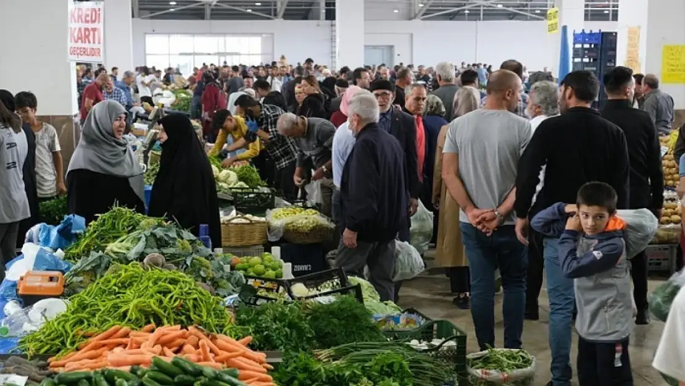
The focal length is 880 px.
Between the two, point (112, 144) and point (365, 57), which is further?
point (365, 57)

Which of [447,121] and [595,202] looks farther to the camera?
[447,121]

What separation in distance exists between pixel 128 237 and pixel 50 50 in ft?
17.5

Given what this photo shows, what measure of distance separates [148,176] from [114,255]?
4.01 meters

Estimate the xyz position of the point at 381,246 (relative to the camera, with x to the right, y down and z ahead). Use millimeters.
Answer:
(252, 346, 5684)

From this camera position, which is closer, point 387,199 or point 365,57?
point 387,199

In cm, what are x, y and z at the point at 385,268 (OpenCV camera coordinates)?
(28, 49, 574)

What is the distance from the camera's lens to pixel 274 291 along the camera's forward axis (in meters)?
4.91

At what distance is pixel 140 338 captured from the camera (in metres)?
3.16

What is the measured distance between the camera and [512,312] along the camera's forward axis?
5082mm

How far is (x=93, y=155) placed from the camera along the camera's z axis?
614 cm

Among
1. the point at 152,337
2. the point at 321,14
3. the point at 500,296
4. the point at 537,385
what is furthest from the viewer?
the point at 321,14

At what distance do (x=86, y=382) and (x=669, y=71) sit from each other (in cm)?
941

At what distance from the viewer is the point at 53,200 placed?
756cm

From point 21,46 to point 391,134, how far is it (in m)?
4.67

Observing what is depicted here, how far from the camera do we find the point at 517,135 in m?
4.92

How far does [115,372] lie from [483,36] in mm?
38441

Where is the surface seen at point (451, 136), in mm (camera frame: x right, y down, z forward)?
(629, -328, 5094)

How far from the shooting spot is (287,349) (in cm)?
367

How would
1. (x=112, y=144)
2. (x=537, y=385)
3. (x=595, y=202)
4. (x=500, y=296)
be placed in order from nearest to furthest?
(x=595, y=202)
(x=537, y=385)
(x=112, y=144)
(x=500, y=296)

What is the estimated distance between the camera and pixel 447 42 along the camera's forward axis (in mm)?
39438

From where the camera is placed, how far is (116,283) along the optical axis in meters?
3.75

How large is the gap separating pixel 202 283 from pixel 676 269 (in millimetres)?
5160
